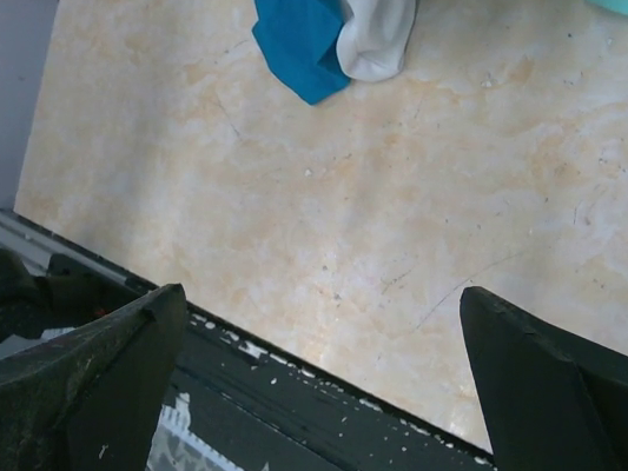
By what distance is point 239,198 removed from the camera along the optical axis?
1.564ft

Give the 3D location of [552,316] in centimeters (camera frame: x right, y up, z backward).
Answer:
(16.7, -5.7, -31.4)

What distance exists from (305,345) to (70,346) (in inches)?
13.32

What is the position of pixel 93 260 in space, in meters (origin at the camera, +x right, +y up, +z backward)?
(-0.280, -0.032, -0.598)

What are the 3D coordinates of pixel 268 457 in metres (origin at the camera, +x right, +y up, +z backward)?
(-0.042, -0.205, -0.428)

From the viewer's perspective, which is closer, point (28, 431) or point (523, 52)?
point (28, 431)

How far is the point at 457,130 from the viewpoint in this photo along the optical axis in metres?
0.36

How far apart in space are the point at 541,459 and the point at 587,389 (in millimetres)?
26

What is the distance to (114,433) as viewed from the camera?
4.06 inches

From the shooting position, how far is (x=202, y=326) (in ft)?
1.61

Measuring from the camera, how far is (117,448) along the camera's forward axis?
104 mm

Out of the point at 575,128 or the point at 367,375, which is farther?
the point at 367,375

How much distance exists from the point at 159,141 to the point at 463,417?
437 mm

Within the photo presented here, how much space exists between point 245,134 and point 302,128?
0.07 metres

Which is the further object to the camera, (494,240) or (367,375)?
(367,375)

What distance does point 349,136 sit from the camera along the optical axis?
412mm

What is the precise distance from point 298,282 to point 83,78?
45.5cm

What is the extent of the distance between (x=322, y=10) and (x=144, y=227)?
0.34 meters

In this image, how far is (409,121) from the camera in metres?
0.38

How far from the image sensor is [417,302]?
1.205 ft

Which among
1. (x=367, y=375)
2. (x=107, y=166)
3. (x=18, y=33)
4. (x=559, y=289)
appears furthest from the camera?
(x=18, y=33)

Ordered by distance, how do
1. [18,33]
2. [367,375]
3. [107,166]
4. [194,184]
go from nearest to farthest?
[367,375]
[194,184]
[107,166]
[18,33]

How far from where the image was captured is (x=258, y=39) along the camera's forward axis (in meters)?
0.45
